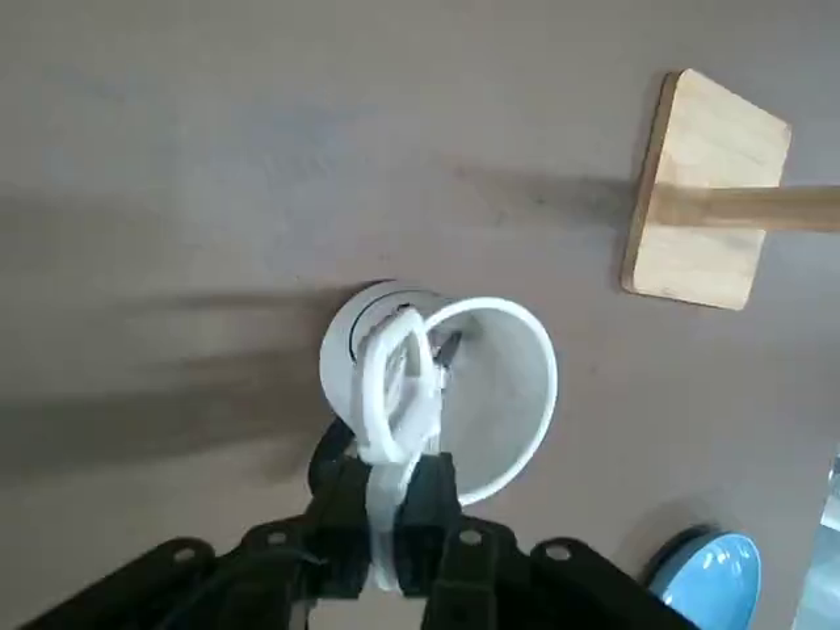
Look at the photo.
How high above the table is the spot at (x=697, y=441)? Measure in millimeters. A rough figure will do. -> 0 millimeters
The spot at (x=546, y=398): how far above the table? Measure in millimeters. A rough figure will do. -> 84 millimeters
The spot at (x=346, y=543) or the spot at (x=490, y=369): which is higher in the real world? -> the spot at (x=346, y=543)
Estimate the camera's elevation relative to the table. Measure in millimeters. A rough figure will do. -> 257 millimeters
